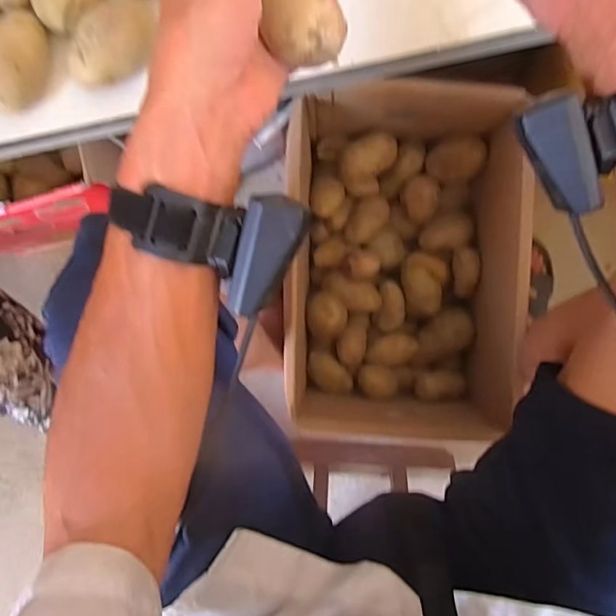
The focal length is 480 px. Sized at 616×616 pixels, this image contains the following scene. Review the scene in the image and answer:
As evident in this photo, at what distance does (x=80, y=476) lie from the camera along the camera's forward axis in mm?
268

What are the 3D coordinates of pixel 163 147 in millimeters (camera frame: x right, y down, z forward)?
(-72, -79, 237)

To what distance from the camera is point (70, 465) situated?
267mm

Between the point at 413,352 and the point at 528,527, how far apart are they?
1.131 feet

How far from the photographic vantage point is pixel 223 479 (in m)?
0.355

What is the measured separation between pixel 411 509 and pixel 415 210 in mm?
420

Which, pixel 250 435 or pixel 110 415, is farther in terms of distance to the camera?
pixel 250 435

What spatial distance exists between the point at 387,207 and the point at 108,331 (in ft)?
1.716

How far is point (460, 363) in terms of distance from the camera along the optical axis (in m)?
0.744

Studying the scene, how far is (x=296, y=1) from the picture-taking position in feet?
0.885

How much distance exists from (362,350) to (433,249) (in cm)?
18.7

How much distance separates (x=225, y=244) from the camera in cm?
26.4

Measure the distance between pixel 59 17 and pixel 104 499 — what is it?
14.49 inches

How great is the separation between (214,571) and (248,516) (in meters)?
0.044

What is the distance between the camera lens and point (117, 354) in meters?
0.262

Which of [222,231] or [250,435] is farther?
[250,435]

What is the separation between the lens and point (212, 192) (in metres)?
0.258

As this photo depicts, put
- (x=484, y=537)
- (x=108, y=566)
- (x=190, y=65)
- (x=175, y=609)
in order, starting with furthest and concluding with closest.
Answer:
(x=484, y=537), (x=175, y=609), (x=108, y=566), (x=190, y=65)

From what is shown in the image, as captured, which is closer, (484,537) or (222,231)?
(222,231)

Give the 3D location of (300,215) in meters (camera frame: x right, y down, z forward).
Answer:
(-0.004, -0.049, 0.255)

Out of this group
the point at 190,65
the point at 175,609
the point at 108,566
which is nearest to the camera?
the point at 190,65

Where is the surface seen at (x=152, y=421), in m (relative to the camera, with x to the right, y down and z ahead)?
(-0.089, 0.065, 0.274)

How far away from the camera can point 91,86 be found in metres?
0.395
